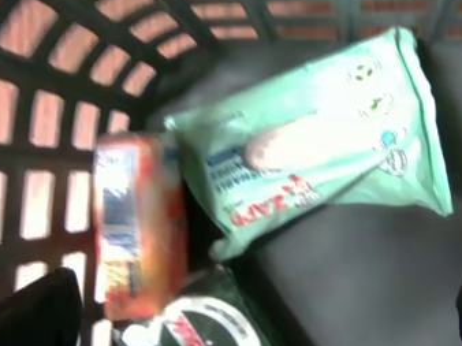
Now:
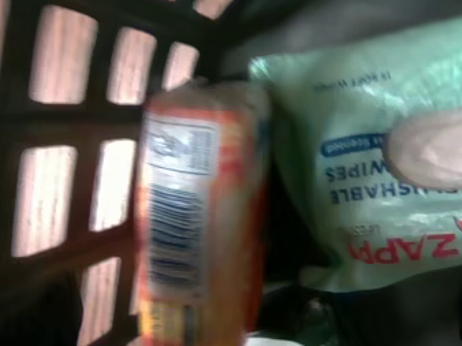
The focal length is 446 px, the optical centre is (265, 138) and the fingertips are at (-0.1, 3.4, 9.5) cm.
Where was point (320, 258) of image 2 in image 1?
[216, 232]
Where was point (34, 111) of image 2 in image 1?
[31, 149]
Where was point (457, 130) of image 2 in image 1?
[280, 137]
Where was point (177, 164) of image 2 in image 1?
[115, 172]
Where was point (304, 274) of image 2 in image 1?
[210, 249]
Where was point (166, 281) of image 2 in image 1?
[115, 248]
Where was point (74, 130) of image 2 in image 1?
[53, 163]
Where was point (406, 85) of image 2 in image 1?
[252, 118]
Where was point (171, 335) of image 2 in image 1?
[122, 286]
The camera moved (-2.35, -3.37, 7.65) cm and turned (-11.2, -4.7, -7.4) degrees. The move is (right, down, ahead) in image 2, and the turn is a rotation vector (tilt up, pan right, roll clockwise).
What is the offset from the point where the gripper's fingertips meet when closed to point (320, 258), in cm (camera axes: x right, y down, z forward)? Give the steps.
Match in image 1: (216, 232)
Lens distortion: small
Corrected for the turn = (216, 232) rotated by (11.2, 4.7, 7.4) degrees = (248, 139)
Parallax in y = 139 - 258 = -119 px
Pixels from centre = 139 - 138 = 1 px
Depth = (focal length * move down - pixels from centre * move ahead) / parallax = (446 * (-3.37) - 1 * 7.65) / (-119) = (-1503.02 - 7.65) / (-119) = -1510.67 / (-119) = 12.7 cm
Right of the camera = (x - centre x) * depth / focal length = (320 - 265) * 12.7 / 446 = 1.6 cm
Down from the camera = (y - centre y) * depth / focal length = (258 - 138) * 12.7 / 446 = 3.4 cm
From the fingertips = (right, down, depth) - fingertips = (1.6, 3.4, 12.7) - (-0.1, 3.4, 9.5) = (1.7, 0.0, 3.2) cm
Is that point where the fingertips would close? no
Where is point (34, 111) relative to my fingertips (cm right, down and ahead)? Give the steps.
Match in image 1: (31, 149)
Lens distortion: small
Corrected for the turn = (31, 149) rotated by (11.2, 4.7, 7.4) degrees = (78, 35)
Parallax in y = 35 - 111 = -76 px
Pixels from centre = 35 - 138 = -103 px
Depth = (focal length * move down - pixels from centre * move ahead) / parallax = (446 * (-3.37) - (-103) * 7.65) / (-76) = (-1503.02 - (-787.95)) / (-76) = -715.07 / (-76) = 9.4 cm
Right of the camera = (x - centre x) * depth / focal length = (34 - 265) * 9.4 / 446 = -4.9 cm
Down from the camera = (y - centre y) * depth / focal length = (111 - 138) * 9.4 / 446 = -0.6 cm
From the fingertips = (right, down, depth) - fingertips = (-4.9, -0.6, 9.4) - (-0.1, 3.4, 9.5) = (-4.8, -4.0, -0.1) cm
Is that point where the fingertips would close? no
